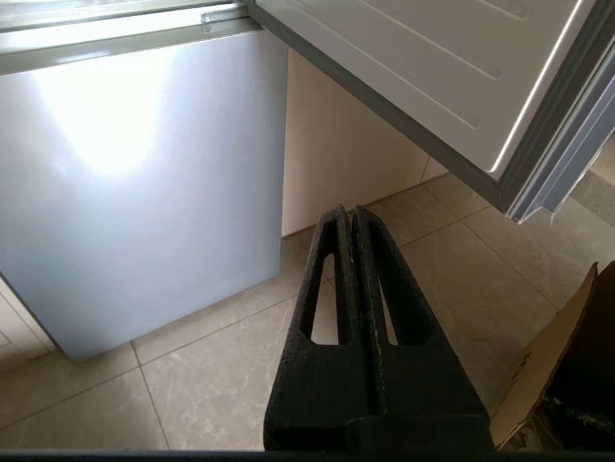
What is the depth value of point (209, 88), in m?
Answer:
0.761
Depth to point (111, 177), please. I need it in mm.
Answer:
772
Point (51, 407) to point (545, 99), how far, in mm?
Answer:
1211
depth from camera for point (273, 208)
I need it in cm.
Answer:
107.8
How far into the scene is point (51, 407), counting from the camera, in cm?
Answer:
103.2
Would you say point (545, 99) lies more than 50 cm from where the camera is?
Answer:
no
